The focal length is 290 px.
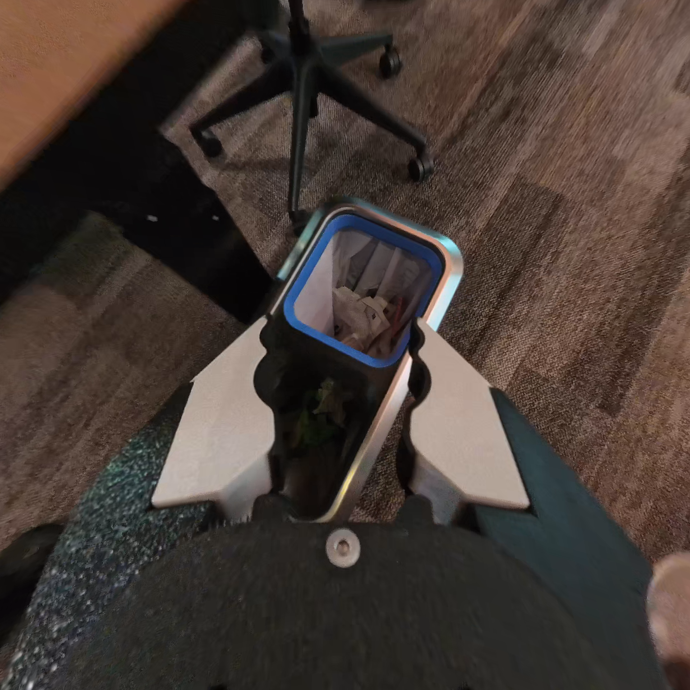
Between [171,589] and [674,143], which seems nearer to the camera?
[171,589]

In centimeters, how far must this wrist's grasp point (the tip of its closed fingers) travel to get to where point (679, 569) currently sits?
100.4

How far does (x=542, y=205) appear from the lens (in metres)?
0.812

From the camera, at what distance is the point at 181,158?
22.5 centimetres

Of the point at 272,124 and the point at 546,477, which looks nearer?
the point at 546,477

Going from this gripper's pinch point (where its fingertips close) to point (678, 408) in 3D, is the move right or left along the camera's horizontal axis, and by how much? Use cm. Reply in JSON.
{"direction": "right", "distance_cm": 80.3}

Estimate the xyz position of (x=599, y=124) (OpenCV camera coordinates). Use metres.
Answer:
(0.754, -0.652, 0.858)

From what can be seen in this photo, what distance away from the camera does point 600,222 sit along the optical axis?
0.797m

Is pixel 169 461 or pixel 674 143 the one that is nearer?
pixel 169 461

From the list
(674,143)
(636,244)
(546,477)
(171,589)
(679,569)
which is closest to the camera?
(171,589)

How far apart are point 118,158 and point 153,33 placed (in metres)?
0.061

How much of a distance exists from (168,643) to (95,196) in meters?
0.203

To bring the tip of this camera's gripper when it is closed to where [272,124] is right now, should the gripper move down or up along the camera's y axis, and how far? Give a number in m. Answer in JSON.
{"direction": "up", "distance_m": 0.676}

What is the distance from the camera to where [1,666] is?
64.1cm

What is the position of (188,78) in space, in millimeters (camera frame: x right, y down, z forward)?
(-77, -132, 144)

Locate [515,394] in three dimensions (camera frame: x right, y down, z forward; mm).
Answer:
(422, 122, 715)

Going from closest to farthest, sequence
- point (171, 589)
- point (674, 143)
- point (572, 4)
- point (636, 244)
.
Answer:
point (171, 589) → point (636, 244) → point (674, 143) → point (572, 4)

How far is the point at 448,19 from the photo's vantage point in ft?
3.156

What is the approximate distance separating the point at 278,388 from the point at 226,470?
0.499 meters

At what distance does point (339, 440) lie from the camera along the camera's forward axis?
552mm

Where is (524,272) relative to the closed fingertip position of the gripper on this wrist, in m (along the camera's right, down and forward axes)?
(0.481, -0.179, 0.622)

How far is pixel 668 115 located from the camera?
857mm

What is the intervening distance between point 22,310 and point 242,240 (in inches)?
36.66

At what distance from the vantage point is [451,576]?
0.151 feet

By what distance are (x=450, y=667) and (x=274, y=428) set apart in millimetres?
54

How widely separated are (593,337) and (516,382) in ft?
0.768

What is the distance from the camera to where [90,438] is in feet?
2.423
